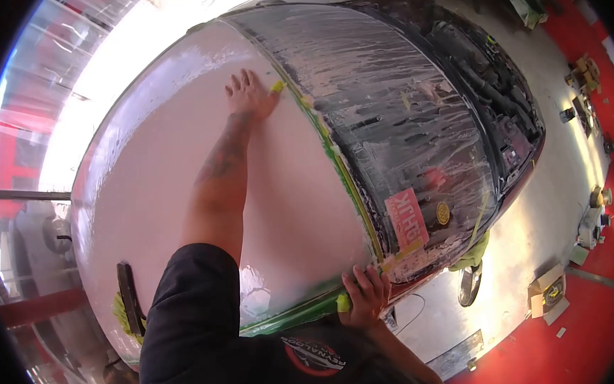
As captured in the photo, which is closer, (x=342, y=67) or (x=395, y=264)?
(x=395, y=264)

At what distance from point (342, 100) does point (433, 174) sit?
31.2cm

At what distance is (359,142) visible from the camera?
47.2cm

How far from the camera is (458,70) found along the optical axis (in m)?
0.889

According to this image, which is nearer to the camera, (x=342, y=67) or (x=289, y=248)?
(x=289, y=248)

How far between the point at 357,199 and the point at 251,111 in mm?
276

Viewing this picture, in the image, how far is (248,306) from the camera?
15.80 inches

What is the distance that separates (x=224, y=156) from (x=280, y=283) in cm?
25.9

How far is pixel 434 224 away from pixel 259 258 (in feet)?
1.422

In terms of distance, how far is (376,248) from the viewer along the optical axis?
419 mm

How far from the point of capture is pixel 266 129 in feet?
1.493

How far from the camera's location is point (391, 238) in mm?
441

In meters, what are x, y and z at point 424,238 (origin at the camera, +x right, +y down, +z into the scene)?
(0.289, 0.111, 0.477)

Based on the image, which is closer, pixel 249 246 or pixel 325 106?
pixel 249 246

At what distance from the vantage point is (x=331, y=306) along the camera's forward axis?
405mm

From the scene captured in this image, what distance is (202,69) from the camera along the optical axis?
492 mm

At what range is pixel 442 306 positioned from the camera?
1.573 metres

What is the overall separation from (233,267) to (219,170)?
0.454 ft

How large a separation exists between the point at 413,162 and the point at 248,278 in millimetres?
474

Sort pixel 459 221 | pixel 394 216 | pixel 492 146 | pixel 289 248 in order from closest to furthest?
1. pixel 289 248
2. pixel 394 216
3. pixel 459 221
4. pixel 492 146

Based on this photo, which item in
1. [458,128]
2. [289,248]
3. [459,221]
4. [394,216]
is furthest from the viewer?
[458,128]

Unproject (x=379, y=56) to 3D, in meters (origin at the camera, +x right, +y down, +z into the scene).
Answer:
(0.258, -0.493, 0.654)

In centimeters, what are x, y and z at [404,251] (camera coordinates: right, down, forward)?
(21.9, 13.3, 44.8)
